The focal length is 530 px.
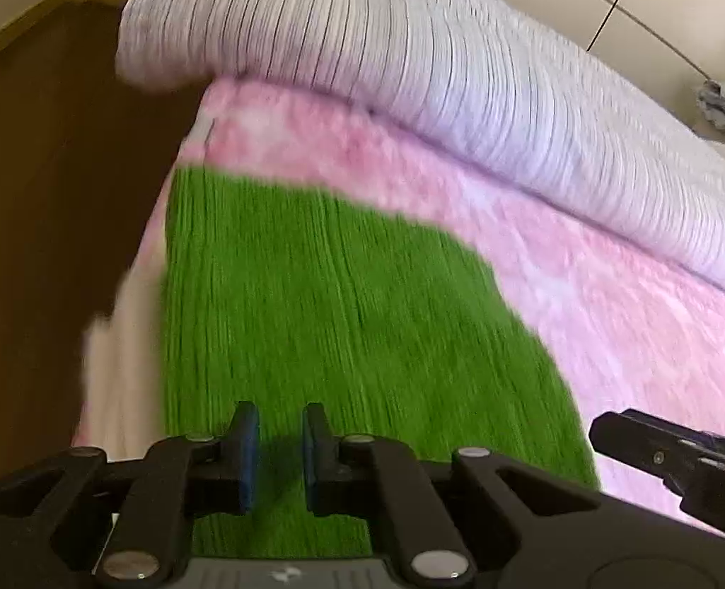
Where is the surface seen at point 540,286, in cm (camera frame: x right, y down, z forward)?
(15.5, -0.7, 43.9)

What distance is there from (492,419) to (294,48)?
0.381 m

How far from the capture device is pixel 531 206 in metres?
0.543

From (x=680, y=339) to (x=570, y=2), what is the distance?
73.61 inches

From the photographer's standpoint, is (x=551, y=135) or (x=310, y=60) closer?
(x=310, y=60)

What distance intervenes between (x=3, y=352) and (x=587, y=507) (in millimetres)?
913

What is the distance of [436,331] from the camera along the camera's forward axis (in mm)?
230

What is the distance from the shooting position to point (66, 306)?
838 millimetres

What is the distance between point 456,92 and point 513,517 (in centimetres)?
50.2

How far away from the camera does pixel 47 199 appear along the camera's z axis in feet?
3.152

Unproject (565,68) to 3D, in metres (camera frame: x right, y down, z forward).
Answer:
(0.279, -0.293, 0.615)

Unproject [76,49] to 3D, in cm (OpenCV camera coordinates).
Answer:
(-88.5, -79.0, 135.1)

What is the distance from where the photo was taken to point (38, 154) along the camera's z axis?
3.362 ft

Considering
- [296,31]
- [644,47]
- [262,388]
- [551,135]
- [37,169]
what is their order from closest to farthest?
[262,388], [296,31], [551,135], [37,169], [644,47]

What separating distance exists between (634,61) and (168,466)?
2532 millimetres

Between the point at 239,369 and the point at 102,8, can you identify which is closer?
the point at 239,369

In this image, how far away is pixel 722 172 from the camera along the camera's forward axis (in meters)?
0.753

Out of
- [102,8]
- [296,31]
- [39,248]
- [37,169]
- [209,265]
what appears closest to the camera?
[209,265]

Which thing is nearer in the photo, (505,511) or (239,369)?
(505,511)

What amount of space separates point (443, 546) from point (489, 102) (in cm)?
53.2

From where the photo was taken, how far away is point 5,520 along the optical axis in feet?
0.189

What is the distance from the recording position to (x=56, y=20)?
142.6 cm

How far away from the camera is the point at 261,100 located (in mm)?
434
